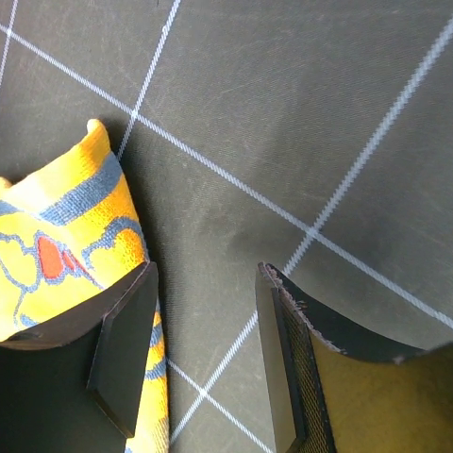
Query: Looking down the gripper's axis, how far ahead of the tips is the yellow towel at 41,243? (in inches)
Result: About 2.2 inches, forward only.
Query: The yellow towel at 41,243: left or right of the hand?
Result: I'm going with left.
